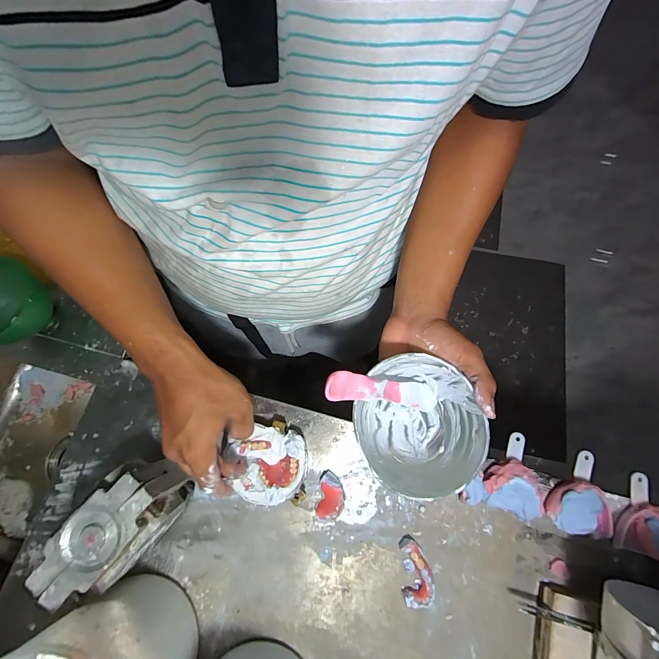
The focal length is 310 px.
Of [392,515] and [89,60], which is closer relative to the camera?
[89,60]

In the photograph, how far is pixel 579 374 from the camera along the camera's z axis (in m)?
1.35

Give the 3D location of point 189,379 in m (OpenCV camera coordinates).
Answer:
(-0.132, 0.047, 0.295)

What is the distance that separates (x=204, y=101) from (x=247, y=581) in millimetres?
493

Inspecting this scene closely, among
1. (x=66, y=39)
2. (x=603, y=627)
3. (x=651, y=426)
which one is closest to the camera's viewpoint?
(x=66, y=39)

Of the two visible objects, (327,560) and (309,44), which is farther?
(327,560)

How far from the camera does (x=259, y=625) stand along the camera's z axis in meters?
0.37

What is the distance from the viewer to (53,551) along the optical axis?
298 millimetres

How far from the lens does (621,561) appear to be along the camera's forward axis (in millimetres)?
382

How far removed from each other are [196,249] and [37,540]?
439 mm

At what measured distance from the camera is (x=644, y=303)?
54.21 inches

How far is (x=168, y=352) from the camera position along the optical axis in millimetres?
294

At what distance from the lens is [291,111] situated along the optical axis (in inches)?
7.92

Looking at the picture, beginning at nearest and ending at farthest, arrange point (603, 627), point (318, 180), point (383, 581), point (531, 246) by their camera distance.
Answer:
point (318, 180) → point (603, 627) → point (383, 581) → point (531, 246)

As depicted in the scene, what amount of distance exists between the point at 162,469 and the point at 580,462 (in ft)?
1.74

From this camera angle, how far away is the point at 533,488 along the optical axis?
385mm

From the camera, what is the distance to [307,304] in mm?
346

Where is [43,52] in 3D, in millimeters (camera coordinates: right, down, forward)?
(-143, -138, 156)

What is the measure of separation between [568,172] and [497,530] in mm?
1899

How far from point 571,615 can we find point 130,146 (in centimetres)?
62.0

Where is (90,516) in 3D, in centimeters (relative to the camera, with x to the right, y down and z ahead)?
(-23.9, 18.8, 31.3)

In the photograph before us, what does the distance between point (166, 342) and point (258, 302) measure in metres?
0.10

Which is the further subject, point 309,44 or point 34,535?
point 34,535
